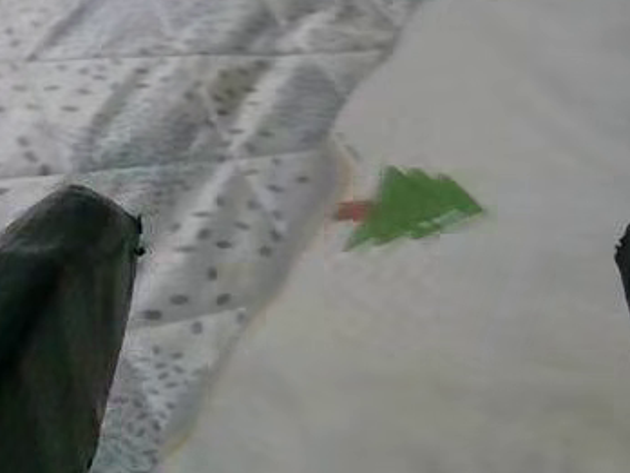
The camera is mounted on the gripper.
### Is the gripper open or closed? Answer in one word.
Open

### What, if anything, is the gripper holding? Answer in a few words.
Nothing at all

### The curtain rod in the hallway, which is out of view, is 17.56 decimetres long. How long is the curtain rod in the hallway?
The curtain rod in the hallway is 17.56 decimetres long.

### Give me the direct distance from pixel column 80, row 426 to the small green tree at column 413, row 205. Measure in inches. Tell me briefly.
6.9 in

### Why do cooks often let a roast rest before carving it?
Resting a roast helps it keep more of its juices when it is cut.

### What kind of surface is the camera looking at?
It is looking at pale fabric, part of it quilted with small grey spots.

